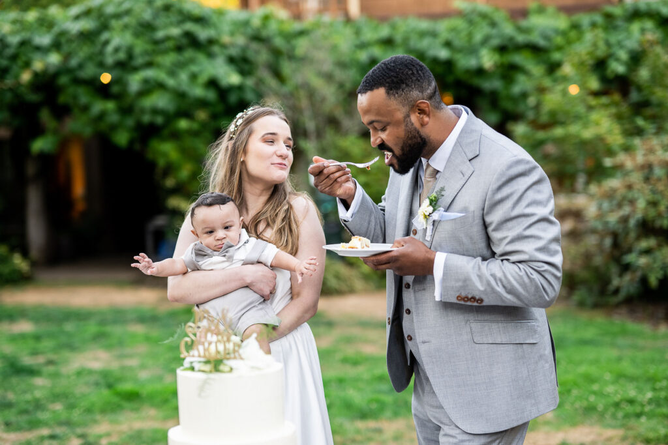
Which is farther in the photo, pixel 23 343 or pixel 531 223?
pixel 23 343

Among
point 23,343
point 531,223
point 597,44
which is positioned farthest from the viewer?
point 597,44

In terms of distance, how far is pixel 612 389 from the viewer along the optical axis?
19.0 feet

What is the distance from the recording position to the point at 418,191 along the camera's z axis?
9.27 feet

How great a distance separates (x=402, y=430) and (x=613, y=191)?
17.1 ft

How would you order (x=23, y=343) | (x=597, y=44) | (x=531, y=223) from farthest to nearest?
1. (x=597, y=44)
2. (x=23, y=343)
3. (x=531, y=223)

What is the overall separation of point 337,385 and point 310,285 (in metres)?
3.50

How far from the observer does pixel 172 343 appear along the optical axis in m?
7.80

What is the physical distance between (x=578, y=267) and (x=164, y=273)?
8.27 metres

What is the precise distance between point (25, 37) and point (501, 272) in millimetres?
10951

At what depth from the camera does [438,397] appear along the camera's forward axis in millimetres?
2590

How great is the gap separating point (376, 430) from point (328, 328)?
11.1ft

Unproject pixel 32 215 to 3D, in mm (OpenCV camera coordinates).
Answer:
(-6538, -155, 14453)

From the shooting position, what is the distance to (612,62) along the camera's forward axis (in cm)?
1113

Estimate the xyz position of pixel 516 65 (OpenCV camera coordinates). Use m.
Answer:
(3.24, -2.78, 11.80)

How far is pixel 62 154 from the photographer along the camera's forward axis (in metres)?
18.1

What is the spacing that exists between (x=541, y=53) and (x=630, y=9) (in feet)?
5.15

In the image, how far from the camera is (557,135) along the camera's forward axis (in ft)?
32.5

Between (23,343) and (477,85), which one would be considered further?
(477,85)

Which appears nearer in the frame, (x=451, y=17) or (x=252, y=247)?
(x=252, y=247)

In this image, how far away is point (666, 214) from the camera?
814 cm

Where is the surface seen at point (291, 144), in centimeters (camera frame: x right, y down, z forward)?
(-19, -35, 301)

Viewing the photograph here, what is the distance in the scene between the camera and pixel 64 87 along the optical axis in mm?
11562
